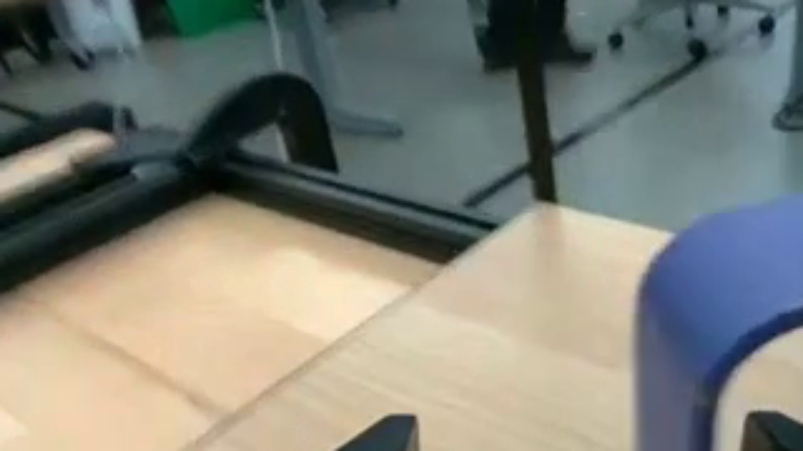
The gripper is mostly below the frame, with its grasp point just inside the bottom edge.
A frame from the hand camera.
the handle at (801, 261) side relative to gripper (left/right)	Right.
